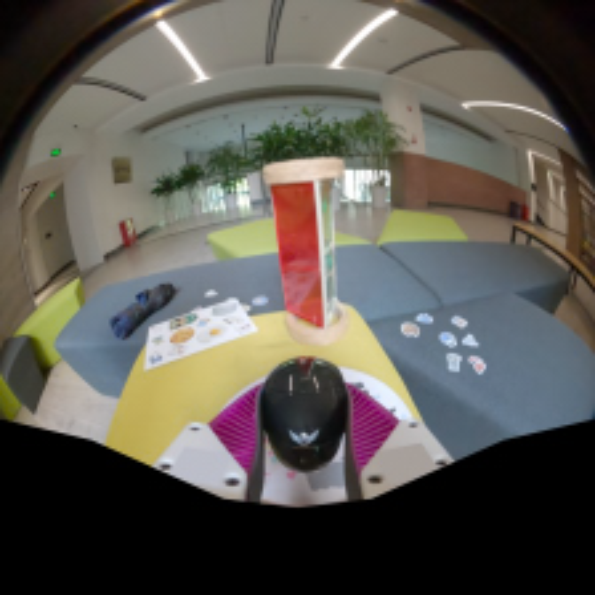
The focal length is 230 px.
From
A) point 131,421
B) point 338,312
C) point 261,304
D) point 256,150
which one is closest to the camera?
point 131,421

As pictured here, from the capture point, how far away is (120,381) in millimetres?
502

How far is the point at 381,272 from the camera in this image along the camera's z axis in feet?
2.143

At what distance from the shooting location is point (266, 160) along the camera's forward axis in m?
3.335

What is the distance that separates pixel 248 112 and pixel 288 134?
2.805m

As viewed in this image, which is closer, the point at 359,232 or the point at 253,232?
the point at 253,232

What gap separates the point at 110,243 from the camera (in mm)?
3514

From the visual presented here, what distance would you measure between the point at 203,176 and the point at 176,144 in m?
1.913

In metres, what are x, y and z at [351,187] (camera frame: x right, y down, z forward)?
(1.230, -2.496, 4.786)

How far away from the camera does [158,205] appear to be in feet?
17.290

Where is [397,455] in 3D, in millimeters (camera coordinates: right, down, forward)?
(39, 63, 69)

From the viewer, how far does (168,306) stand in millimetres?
588

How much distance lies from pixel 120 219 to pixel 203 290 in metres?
5.128

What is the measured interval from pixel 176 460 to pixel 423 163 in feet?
17.096

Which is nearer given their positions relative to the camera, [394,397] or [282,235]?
[394,397]

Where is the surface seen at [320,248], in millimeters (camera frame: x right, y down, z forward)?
(27, -59, 276)

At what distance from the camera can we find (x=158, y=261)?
2514 millimetres

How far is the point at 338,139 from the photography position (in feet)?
10.838

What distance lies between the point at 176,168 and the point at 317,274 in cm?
777.4

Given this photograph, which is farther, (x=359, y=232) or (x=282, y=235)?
(x=359, y=232)

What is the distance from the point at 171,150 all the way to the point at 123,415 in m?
7.881

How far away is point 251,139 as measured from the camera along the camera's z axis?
10.885 feet

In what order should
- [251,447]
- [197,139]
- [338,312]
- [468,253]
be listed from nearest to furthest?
[251,447] < [338,312] < [468,253] < [197,139]
